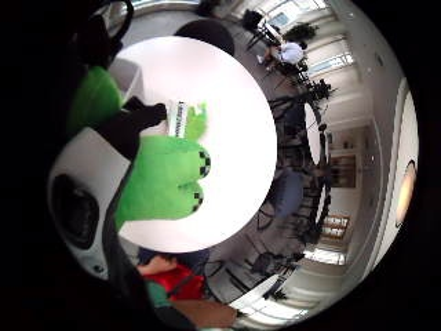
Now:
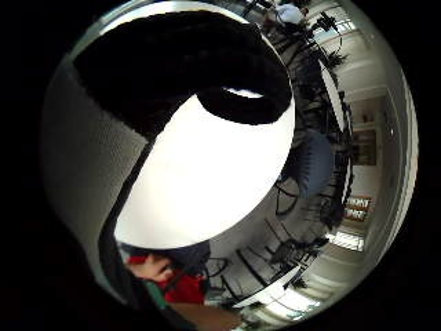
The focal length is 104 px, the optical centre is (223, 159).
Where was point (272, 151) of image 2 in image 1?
[257, 191]
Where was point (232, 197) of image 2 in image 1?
[233, 218]
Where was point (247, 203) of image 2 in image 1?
[241, 221]
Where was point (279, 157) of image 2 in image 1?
[260, 195]
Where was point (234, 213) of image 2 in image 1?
[234, 226]
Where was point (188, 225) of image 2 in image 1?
[209, 234]
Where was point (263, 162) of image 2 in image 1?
[251, 198]
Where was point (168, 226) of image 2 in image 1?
[198, 236]
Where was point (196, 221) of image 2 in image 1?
[214, 231]
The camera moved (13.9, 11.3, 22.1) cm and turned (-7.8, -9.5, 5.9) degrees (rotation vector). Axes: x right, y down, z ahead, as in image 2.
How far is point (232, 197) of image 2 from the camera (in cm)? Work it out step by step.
Match in image 1: (233, 218)
Lens distortion: too large to triangulate
Depth ≈ 28.9 cm
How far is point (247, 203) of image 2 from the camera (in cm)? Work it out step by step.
Match in image 1: (241, 221)
Lens distortion: too large to triangulate
Depth ≈ 30.2 cm
